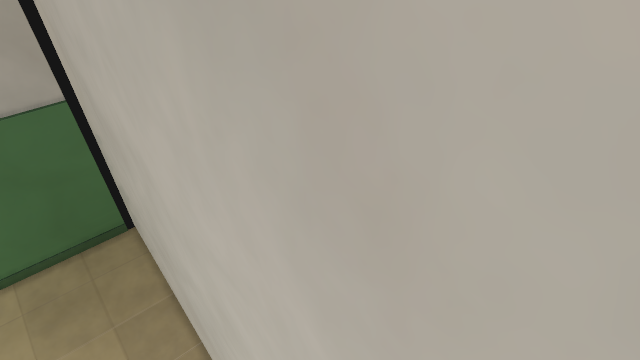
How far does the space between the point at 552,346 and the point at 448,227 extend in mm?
56

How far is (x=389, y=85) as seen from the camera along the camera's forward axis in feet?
0.49

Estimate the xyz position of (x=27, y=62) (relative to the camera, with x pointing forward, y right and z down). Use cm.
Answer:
(133.7, -103.7, -41.7)

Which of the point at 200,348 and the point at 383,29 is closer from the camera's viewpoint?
the point at 383,29

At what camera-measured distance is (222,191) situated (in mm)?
405

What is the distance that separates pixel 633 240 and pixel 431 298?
9.9cm

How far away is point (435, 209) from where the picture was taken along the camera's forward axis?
0.16m

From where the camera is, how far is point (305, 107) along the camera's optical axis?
20.5cm

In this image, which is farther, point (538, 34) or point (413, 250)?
point (413, 250)

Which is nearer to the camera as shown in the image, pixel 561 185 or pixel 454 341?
pixel 561 185

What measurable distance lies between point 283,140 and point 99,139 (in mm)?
1532

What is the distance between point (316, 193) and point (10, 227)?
78.02 inches

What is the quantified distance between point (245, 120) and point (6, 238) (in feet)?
6.46

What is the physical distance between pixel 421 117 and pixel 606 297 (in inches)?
3.24

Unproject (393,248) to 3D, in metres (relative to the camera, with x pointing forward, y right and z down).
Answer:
(0.195, 0.038, 0.035)

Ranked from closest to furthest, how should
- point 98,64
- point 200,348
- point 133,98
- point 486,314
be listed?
point 486,314 < point 133,98 < point 98,64 < point 200,348

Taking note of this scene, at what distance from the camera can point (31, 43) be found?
4.297ft

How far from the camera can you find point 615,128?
0.312ft

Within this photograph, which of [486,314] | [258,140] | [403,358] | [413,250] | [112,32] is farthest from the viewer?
[112,32]

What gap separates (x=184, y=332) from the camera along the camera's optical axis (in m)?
1.76

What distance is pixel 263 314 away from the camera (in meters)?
0.50

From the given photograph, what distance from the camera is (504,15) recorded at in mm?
105

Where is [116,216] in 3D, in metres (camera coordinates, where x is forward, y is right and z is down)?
(2.004, -1.082, 0.194)
